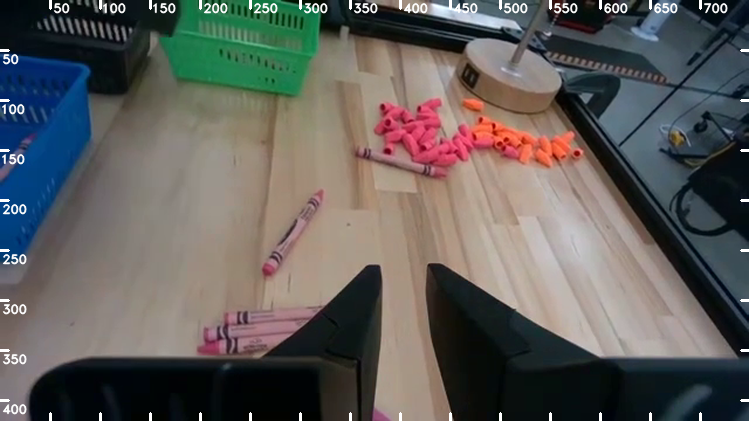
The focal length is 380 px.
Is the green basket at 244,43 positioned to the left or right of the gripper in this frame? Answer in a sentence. In this image, the green basket at 244,43 sits on the gripper's left.
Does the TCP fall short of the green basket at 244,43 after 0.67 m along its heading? Nope
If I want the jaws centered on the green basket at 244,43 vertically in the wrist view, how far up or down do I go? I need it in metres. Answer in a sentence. The gripper-frame vertical offset from the gripper line to the green basket at 244,43 comes out to 0.080 m up.
